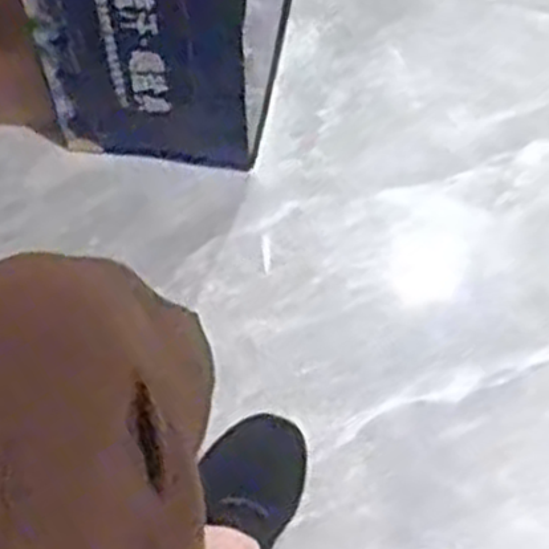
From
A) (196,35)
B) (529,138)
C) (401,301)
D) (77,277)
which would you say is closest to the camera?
(77,277)

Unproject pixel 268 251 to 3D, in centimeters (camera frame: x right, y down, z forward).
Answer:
(-0.7, -2.2, 97.5)

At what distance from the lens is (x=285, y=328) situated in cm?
94.0

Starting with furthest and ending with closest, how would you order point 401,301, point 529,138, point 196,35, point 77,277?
1. point 529,138
2. point 401,301
3. point 196,35
4. point 77,277

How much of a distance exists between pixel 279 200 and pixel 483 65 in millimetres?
288

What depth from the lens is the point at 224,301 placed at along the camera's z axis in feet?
3.10

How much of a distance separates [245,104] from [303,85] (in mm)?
169

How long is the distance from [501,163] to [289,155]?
0.21 meters

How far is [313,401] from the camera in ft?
2.97

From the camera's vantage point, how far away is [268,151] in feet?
3.37

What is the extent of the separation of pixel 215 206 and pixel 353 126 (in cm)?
17.5

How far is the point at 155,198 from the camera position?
3.334 feet

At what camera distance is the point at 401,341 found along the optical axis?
3.105 ft

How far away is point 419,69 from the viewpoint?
111.5cm

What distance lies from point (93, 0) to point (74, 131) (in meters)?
0.20

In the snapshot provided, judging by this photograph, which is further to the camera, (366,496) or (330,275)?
(330,275)

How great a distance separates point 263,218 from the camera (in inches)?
39.02

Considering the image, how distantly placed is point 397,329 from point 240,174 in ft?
0.72

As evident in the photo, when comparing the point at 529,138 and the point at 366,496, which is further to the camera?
the point at 529,138

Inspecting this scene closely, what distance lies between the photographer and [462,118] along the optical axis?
42.26 inches

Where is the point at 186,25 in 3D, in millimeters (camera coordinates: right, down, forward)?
(-75, -210, 848)

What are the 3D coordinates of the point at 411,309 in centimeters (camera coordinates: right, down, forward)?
(12.7, 3.3, 96.3)

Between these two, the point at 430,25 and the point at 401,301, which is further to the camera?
the point at 430,25
